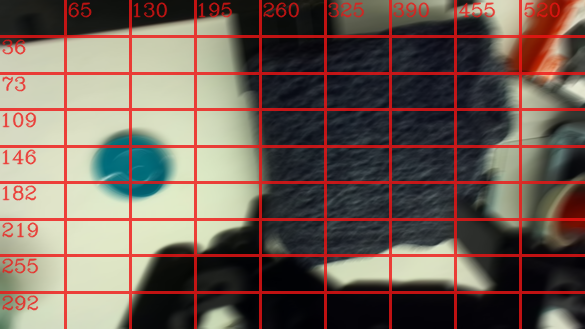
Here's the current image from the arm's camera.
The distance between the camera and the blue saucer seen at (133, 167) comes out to 49.0 cm.
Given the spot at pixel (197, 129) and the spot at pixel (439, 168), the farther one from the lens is the spot at pixel (197, 129).
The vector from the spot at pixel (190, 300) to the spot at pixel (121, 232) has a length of 49.1 cm.
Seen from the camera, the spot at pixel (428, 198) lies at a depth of 44.3 cm.
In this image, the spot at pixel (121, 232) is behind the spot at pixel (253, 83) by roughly 11.6 cm.
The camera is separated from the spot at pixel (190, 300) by 10.1 cm.
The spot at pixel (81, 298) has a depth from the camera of 54.2 cm.
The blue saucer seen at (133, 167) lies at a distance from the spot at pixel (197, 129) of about 10.9 cm.
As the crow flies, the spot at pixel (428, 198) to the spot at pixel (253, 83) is 27.0 cm.
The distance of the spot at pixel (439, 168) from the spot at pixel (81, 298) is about 58.2 cm.
